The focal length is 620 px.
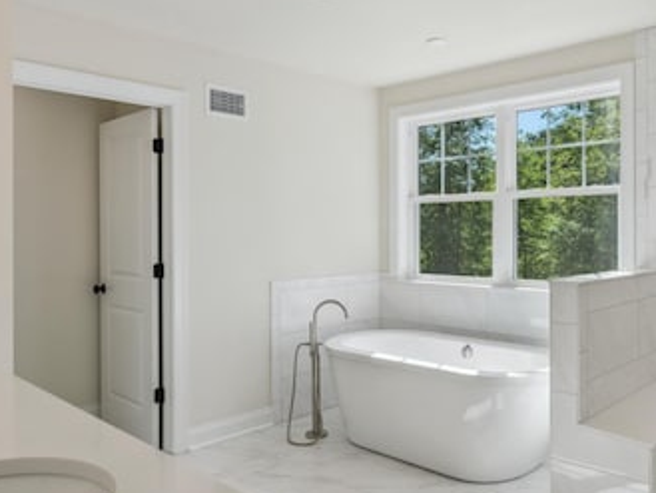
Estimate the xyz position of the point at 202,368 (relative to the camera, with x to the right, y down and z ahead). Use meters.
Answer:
(-0.74, 0.75, 3.97)

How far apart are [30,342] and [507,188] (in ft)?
10.9

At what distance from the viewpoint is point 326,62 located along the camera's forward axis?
4.17 meters

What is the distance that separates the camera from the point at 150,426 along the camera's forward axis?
3.97 meters

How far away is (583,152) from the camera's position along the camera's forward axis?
365 cm

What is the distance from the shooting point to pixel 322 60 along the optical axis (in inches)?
162

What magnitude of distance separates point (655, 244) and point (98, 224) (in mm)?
3675

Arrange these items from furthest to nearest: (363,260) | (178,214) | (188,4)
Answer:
(363,260) → (178,214) → (188,4)

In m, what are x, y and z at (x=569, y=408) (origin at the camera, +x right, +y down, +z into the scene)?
(1.07, 0.72, 2.60)

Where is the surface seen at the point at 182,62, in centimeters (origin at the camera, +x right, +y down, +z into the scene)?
(-83, -109, 386)

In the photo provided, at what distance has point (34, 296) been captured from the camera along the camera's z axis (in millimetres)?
4436

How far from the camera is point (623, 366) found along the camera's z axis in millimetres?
2868

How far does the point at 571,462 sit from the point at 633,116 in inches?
77.2

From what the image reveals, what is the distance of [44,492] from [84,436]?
12 cm

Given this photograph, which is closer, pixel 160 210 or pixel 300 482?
pixel 300 482

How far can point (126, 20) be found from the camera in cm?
351

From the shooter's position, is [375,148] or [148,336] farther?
[375,148]

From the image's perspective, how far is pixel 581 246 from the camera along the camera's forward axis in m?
3.66

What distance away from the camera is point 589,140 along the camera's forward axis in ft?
11.9

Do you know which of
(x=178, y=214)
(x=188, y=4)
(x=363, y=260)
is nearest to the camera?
(x=188, y=4)

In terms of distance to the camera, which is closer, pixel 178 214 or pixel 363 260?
pixel 178 214

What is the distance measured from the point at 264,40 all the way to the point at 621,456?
115 inches

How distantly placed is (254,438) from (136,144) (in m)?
1.97
